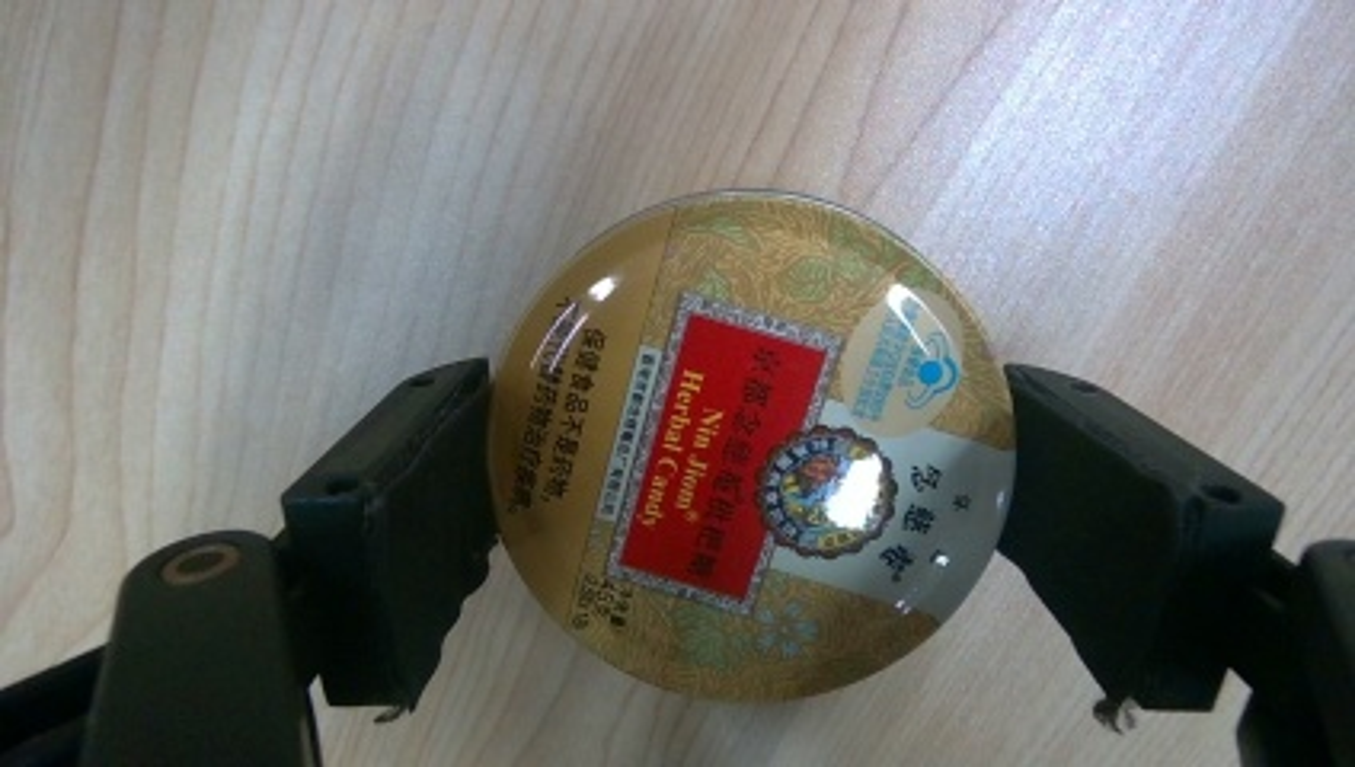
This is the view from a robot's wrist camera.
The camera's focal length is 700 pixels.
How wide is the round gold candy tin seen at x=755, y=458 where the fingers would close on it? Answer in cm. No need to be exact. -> 7 centimeters
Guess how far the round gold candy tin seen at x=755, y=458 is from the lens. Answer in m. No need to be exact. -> 0.08 meters
